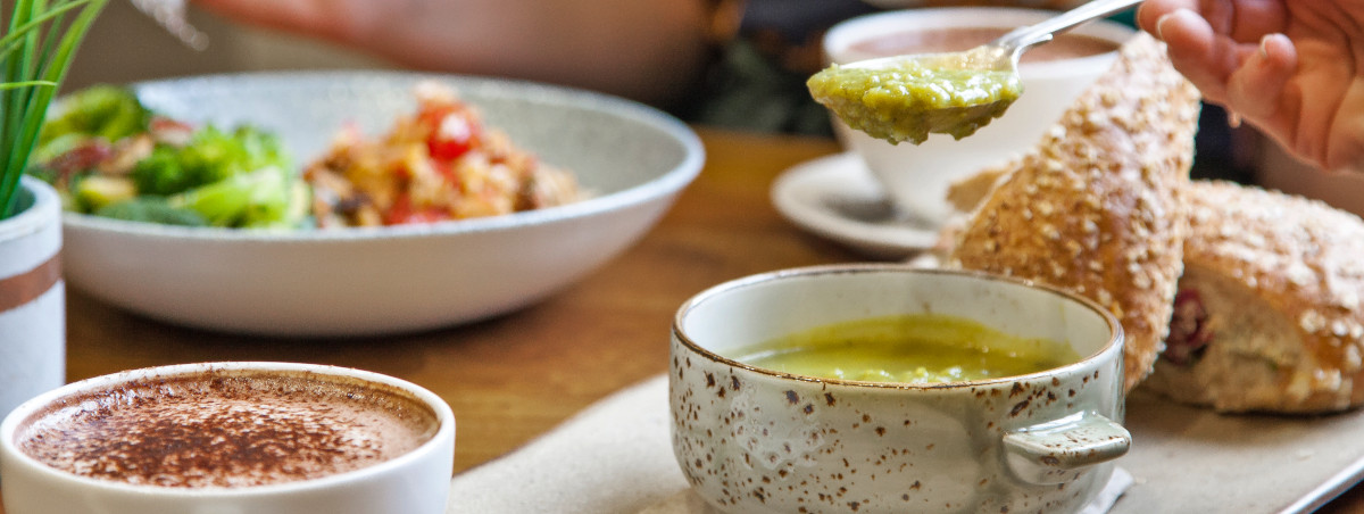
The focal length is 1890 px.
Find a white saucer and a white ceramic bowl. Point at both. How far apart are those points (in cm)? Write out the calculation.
White saucer: pixel (848, 207), depth ~ 75.9 cm
White ceramic bowl: pixel (387, 258), depth ~ 56.1 cm
Difference in the image plane ~ 15.6 cm
Depth difference = 75.9 - 56.1 = 19.8 cm
Straight-line distance = sqrt(difference in the image plane**2 + depth difference**2) = sqrt(15.6**2 + 19.8**2) = 25.2 cm
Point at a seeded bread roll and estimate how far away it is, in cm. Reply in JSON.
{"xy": [1100, 200], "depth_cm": 52.0}
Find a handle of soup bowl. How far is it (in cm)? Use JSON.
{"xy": [1064, 447], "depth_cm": 41.7}
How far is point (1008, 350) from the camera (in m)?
0.49
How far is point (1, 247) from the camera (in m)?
0.46
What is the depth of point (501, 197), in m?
0.67
